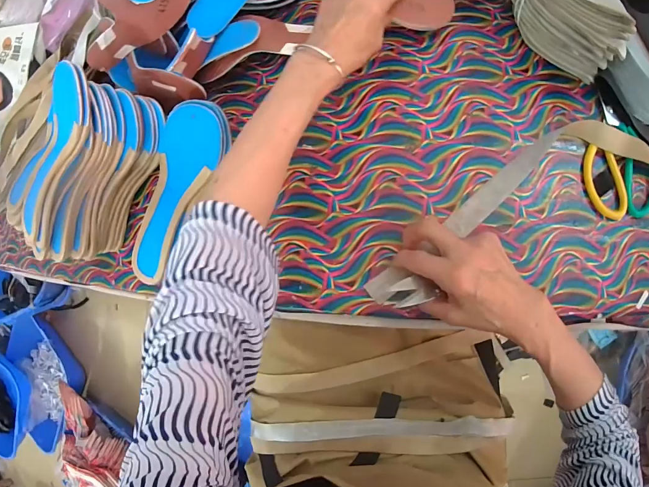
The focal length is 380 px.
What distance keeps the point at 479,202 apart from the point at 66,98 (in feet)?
1.490

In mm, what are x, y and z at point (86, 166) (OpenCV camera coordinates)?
(-274, -88, 370)

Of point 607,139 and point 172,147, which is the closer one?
point 607,139

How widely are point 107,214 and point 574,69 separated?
0.596 m

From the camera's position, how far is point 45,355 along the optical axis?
50.05 inches

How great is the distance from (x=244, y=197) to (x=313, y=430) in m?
0.311

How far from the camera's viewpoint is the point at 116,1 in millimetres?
321

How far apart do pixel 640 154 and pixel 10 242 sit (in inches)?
39.76

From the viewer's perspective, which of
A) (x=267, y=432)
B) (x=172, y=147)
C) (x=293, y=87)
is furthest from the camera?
(x=267, y=432)

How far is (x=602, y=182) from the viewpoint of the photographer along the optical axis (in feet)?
1.063

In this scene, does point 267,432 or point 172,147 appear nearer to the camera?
point 172,147

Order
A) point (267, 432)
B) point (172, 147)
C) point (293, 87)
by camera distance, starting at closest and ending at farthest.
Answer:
point (293, 87), point (172, 147), point (267, 432)

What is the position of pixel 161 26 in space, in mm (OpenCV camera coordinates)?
(-184, -250, 355)

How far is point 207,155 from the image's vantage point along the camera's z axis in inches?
15.82

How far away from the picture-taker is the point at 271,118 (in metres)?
0.308

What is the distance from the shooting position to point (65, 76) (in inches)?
12.11

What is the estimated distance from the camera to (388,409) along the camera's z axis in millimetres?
440

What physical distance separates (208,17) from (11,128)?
0.467 metres

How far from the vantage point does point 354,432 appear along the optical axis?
0.425 meters

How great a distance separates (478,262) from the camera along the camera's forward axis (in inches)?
12.03

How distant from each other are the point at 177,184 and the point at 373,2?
0.986 ft

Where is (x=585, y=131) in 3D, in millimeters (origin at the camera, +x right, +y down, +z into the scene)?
(282, -114, 321)

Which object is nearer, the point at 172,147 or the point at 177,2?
the point at 177,2
